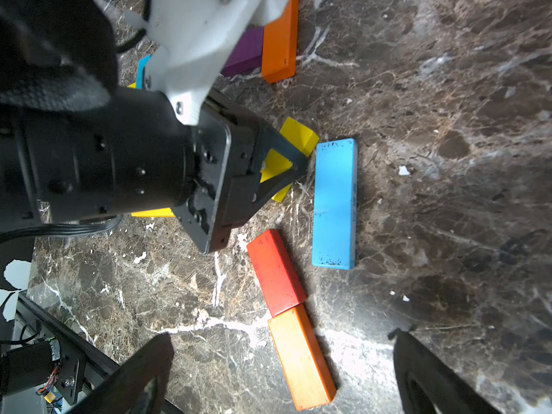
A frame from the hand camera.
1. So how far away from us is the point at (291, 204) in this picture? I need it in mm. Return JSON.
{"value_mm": 202}
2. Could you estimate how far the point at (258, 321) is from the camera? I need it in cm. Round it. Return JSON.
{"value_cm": 21}
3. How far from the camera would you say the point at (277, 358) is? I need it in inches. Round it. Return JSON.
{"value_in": 8}
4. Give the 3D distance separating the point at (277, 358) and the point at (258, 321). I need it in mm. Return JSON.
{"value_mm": 32}
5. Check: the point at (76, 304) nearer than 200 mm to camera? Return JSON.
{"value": false}
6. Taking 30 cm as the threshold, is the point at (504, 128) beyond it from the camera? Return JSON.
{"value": false}
